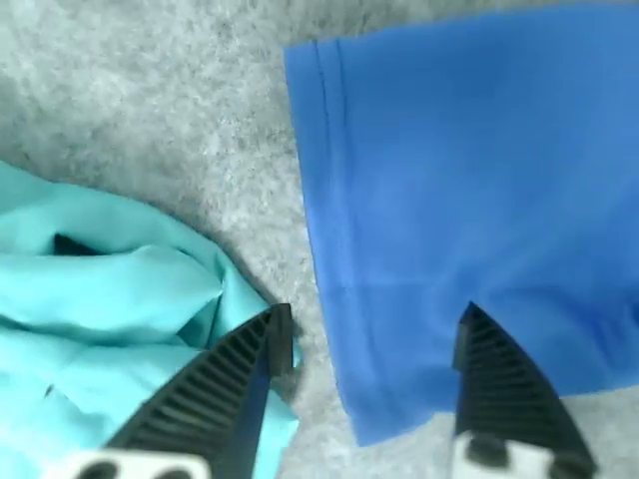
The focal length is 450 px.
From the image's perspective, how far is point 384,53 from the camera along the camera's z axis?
0.155 m

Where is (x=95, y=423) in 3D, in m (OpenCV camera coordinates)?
(-0.083, 0.068, 0.168)

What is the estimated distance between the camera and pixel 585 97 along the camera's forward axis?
0.160 m

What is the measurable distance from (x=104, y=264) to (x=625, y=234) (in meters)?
0.191

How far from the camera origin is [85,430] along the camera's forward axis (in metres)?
0.167

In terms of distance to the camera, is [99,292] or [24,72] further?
[24,72]

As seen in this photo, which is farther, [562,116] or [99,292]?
[562,116]

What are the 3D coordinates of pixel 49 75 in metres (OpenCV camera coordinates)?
(-0.094, -0.058, 0.158)

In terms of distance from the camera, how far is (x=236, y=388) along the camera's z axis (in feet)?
0.316

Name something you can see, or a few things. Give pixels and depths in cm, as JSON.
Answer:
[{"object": "blue shirt", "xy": [478, 170], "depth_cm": 16.9}]

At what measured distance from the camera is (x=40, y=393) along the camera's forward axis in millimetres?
152

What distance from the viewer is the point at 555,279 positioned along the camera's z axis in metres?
0.188

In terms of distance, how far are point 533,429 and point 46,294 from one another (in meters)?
0.126

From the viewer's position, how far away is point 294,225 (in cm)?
17.8

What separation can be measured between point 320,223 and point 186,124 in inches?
2.43

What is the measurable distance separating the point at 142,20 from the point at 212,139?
44 millimetres

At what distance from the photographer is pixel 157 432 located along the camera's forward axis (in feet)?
0.273
